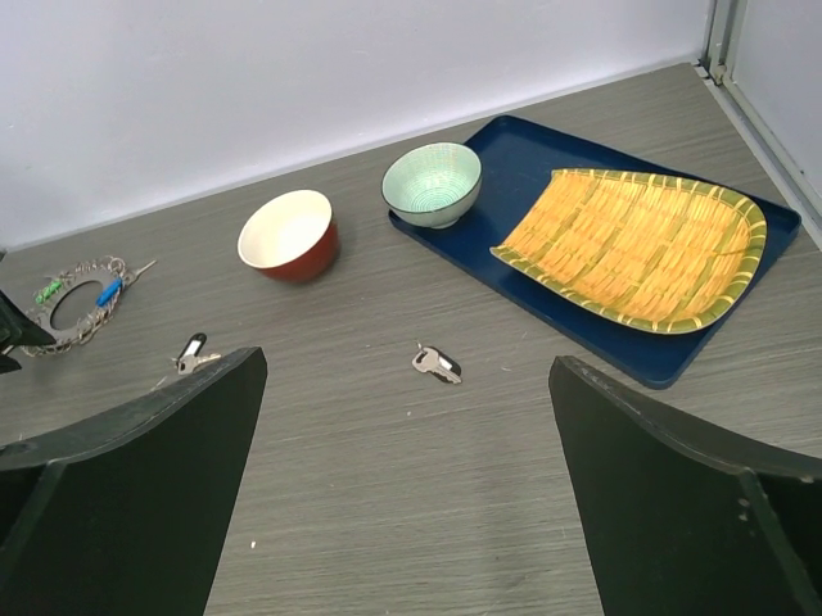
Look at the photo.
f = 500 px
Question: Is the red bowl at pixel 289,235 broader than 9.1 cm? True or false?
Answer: True

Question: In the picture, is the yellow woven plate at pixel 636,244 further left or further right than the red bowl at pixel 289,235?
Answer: Right

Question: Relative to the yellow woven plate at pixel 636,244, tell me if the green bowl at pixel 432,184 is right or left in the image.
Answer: Left

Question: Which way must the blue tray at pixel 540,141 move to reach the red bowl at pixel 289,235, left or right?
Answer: Left

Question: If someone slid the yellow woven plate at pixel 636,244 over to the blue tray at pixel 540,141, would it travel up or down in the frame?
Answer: Up

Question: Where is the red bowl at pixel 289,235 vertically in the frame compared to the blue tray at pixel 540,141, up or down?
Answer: Down

